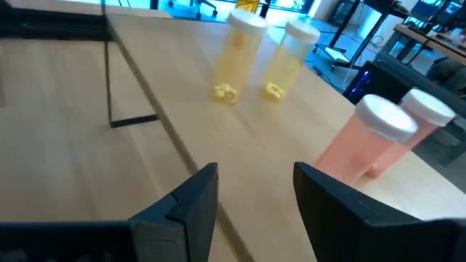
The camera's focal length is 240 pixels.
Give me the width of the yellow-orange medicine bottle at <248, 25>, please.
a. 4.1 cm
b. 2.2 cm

b

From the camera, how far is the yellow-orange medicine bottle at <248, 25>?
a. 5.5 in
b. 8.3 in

a

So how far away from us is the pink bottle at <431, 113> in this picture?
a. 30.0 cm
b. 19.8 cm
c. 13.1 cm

c

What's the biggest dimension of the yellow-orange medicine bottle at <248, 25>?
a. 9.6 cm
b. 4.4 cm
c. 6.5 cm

c

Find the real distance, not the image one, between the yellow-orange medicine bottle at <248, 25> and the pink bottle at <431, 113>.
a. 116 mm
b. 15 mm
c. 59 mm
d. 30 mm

a

